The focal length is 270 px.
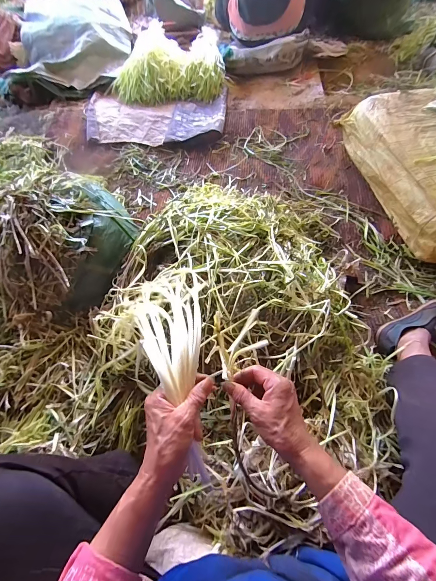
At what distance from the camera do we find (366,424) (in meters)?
0.60

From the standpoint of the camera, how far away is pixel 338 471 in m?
0.27

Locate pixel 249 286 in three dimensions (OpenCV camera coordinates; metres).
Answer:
(0.071, -0.008, 0.607)

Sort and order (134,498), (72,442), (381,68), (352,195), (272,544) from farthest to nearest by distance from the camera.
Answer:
(381,68) → (352,195) → (72,442) → (272,544) → (134,498)

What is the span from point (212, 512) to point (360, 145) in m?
1.21

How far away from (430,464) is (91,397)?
646 mm

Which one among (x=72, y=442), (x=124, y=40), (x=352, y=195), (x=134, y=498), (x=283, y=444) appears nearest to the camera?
(x=134, y=498)

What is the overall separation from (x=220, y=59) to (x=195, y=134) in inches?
22.01

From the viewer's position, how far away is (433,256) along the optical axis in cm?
81.0

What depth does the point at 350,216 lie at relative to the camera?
0.97 metres

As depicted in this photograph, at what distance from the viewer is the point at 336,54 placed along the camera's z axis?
1.46m

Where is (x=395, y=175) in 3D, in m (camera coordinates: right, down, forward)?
(0.578, -0.374, 0.880)

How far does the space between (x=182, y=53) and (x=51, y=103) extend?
2.577ft

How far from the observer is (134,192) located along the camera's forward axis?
1114 mm

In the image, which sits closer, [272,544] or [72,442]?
[272,544]

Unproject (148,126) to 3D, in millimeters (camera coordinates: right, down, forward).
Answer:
(-332, -788, 1296)

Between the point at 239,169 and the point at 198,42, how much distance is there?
3.733ft

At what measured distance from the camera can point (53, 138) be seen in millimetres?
1330

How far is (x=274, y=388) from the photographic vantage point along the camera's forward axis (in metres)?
0.31

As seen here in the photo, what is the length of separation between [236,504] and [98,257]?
0.65 m

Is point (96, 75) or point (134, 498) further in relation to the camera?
point (96, 75)

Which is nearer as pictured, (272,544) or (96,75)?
(272,544)

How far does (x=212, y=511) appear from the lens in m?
0.47
